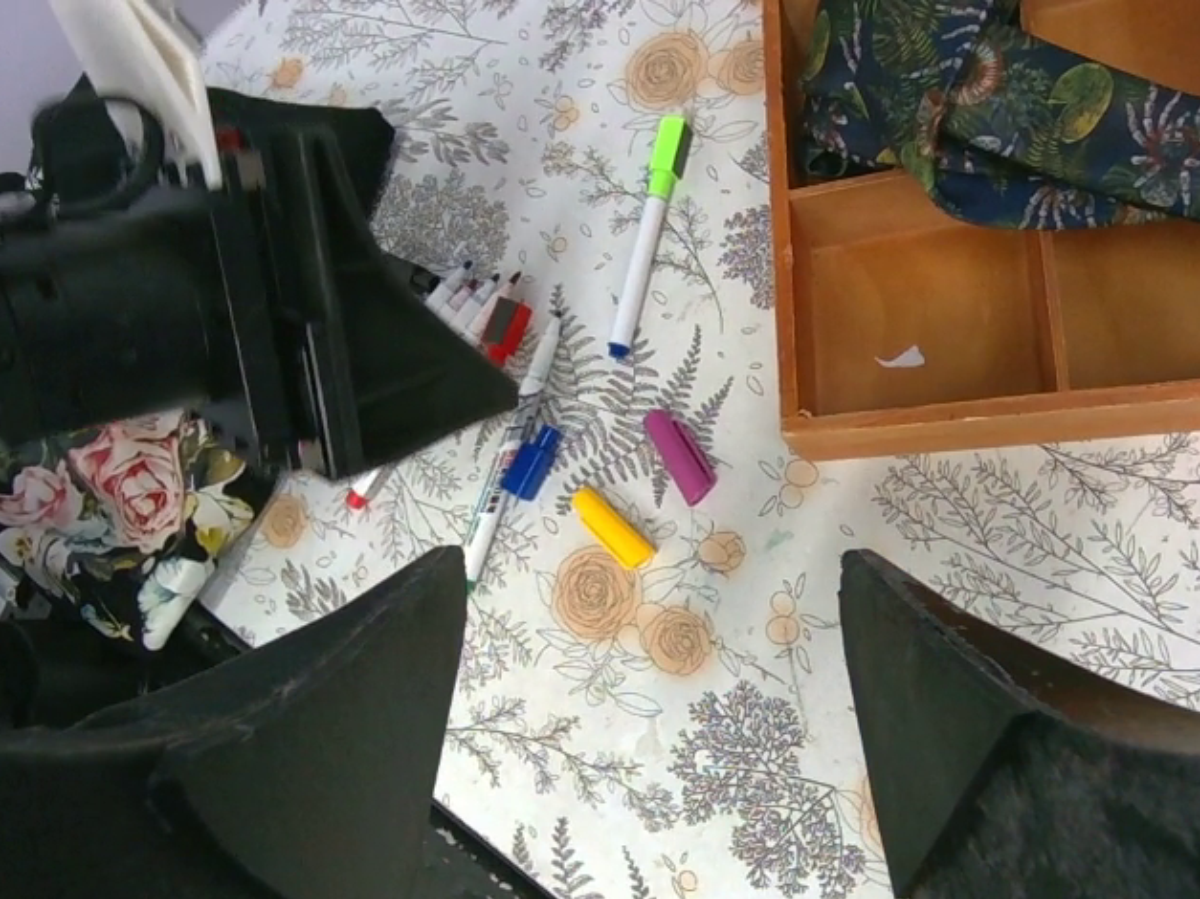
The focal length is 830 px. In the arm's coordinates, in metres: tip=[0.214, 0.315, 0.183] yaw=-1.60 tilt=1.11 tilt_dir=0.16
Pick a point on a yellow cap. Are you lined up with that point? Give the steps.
Yellow cap: at (613, 528)
Going straight down, the gripper lands at: (826, 600)
Error right in the picture: about -0.084 m
Error up in the picture: about 0.031 m
Picture right, in the arm's axes = (cos(yaw), sin(yaw)) = (cos(-1.60), sin(-1.60)) = (-0.029, -1.000)
Picture up, in the arm's axes = (-sin(yaw), cos(yaw)) = (1.000, -0.029)
Move = error right * picture right + error up * picture up = -0.084 * (-0.029, -1.000) + 0.031 * (1.000, -0.029) = (0.033, 0.083) m
Goal = tip + move = (0.214, 0.315) + (0.033, 0.083) = (0.247, 0.398) m
Length of the move = sqrt(0.033^2 + 0.083^2) = 0.089 m
Lined up (within 0.02 m)? 0.089 >= 0.02, so no
